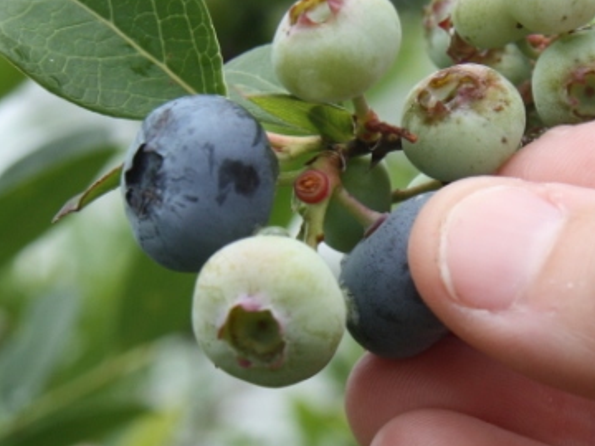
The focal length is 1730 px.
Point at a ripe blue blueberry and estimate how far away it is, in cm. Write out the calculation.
Location: (197, 180)
Edges: (164, 265), (228, 101)
Apparent span = √((228 - 164)² + (265 - 101)²) = 176 px
Real span ≈ 1.5 cm
Distance from the camera = focal length · real span / apparent span = 1730 · 1.5 / 176 = 14.7 cm
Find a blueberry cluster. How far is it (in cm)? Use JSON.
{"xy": [341, 177], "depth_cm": 16.1}
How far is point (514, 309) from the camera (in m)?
0.157
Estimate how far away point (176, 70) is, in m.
0.160
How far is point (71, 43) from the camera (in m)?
0.159
